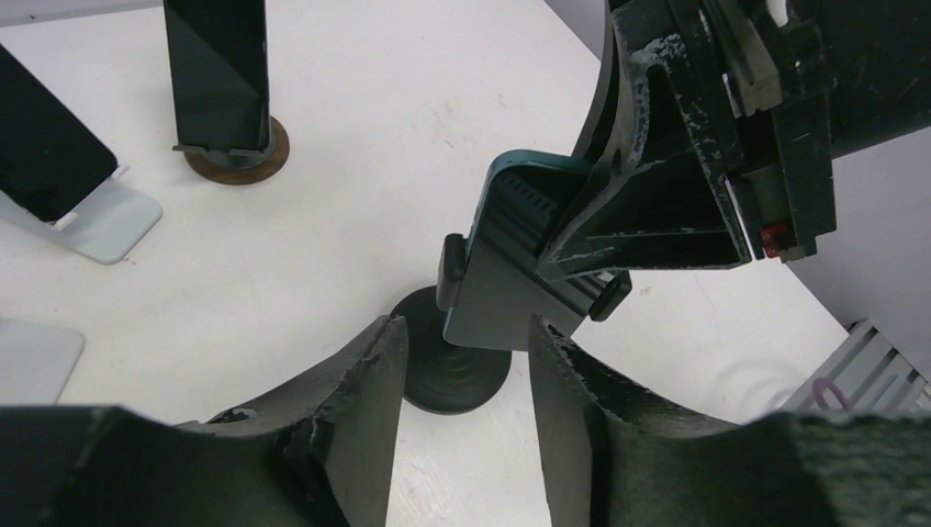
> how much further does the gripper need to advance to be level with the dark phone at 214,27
0.288 meters
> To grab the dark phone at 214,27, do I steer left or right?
left
